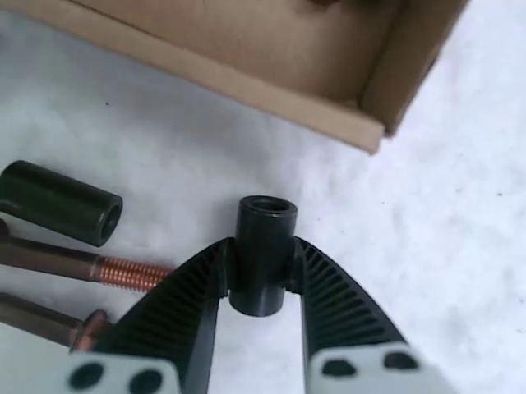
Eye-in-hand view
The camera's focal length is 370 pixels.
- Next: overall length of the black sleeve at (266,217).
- 3.8 centimeters.
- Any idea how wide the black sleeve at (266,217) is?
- 1.7 centimeters.
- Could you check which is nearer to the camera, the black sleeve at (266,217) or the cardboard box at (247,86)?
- The cardboard box.
